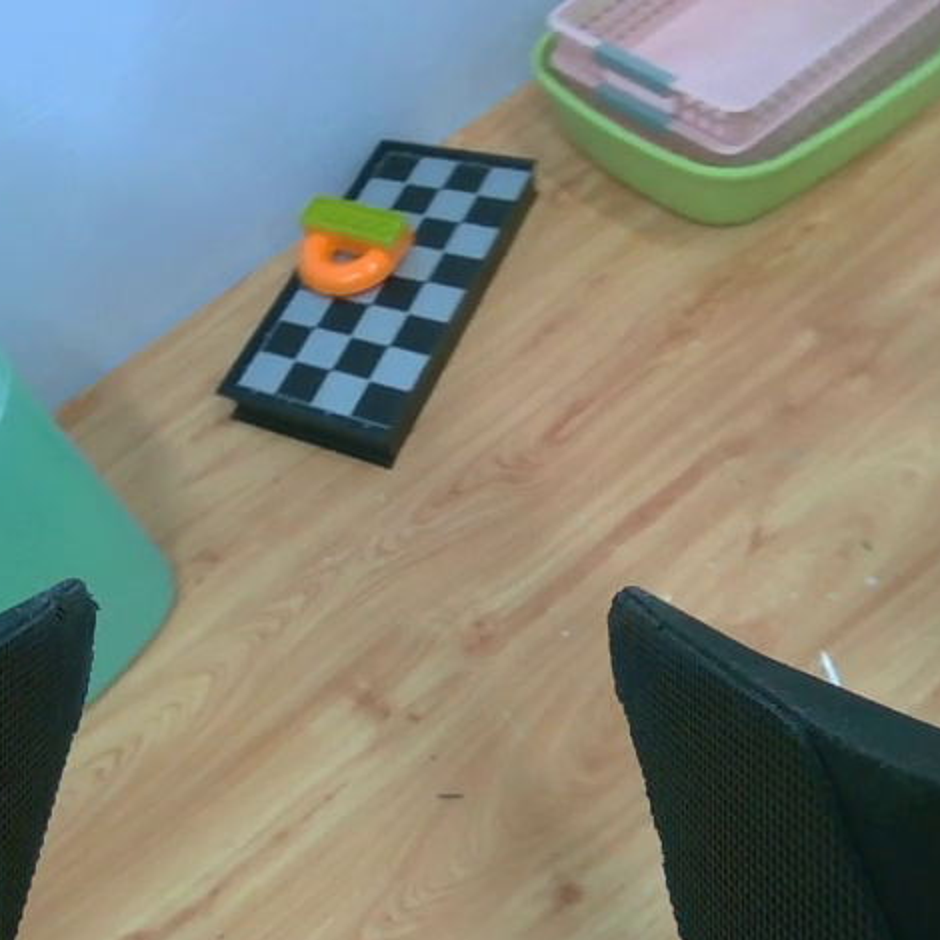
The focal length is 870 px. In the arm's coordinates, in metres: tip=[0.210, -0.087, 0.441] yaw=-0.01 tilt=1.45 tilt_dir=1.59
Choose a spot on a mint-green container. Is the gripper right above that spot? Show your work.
Mint-green container: at (27, 525)
Going straight down, the gripper lands at: (543, 912)
Offset right in the image ≈ -0.254 m
Offset up in the image ≈ 0.178 m
Image right, in the arm's axes = (cos(yaw), sin(yaw)) = (cos(-0.01), sin(-0.01)) = (1.000, -0.010)
Image up, in the arm's axes = (-sin(yaw), cos(yaw)) = (0.010, 1.000)
Move = offset right × image right + offset up × image up = -0.254 × (1.000, -0.010) + 0.178 × (0.010, 1.000) = (-0.252, 0.181) m
Target = tip + move = (0.210, -0.087) + (-0.252, 0.181) = (-0.042, 0.094) m
Distance to move = √((-0.252)² + 0.181²) = 0.310 m
Lined up (within 0.02 m)? 0.310 ≥ 0.02, so no
